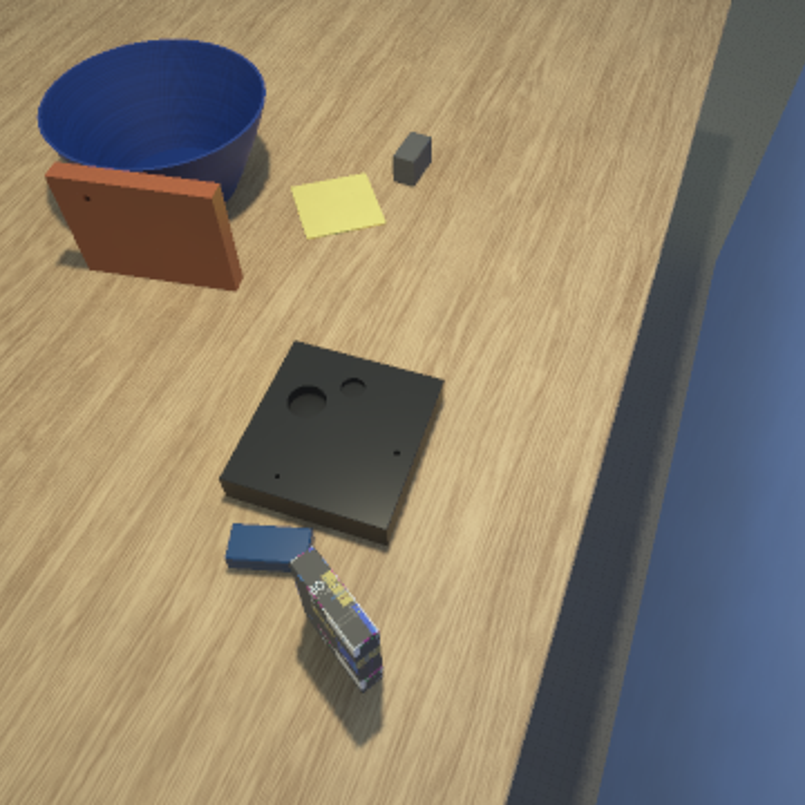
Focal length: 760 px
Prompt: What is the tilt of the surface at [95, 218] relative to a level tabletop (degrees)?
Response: 90

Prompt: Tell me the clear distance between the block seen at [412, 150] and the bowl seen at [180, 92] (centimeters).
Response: 15

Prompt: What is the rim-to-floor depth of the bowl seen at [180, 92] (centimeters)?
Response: 11

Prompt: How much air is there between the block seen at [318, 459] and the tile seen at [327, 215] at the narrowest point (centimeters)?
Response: 17

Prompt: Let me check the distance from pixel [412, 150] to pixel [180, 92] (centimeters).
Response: 29

